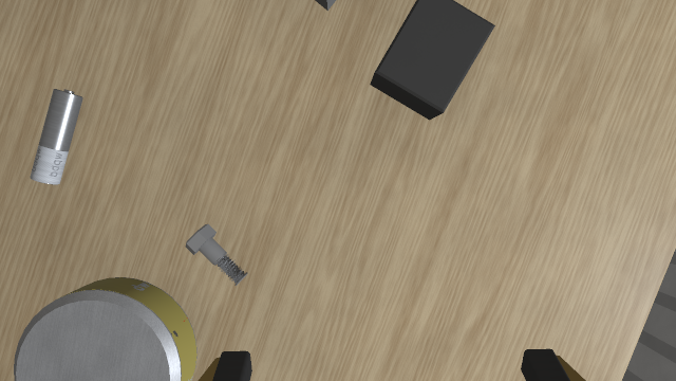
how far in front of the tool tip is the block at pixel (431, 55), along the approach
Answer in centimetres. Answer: 13.7
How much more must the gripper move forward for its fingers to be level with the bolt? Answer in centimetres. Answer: 12.4
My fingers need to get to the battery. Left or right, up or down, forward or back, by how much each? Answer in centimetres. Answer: left: 16.3; up: 1.3; forward: 14.5
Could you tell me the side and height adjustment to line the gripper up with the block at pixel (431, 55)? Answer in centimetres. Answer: right: 3.1; up: 5.6
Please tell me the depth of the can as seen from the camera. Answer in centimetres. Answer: 23.0
